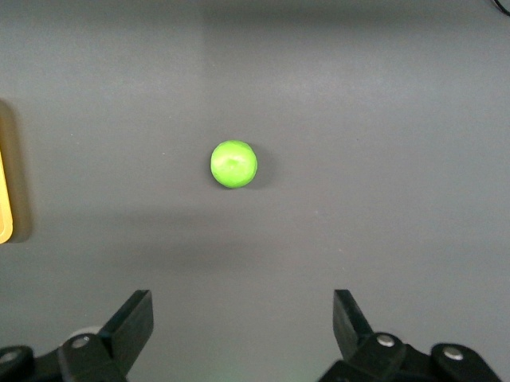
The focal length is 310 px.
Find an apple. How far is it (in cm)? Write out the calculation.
Pixel: (234, 164)
Edge pixels: (209, 164), (257, 164)
Size in the image = 257 - 209 = 48 px
Physical size ≈ 7.7 cm
Depth = focal length * physical size / size in the image = 310 * 7.7 / 48 = 49.7 cm
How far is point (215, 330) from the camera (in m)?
0.620
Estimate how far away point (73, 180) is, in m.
0.560
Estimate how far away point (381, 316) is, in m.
0.610
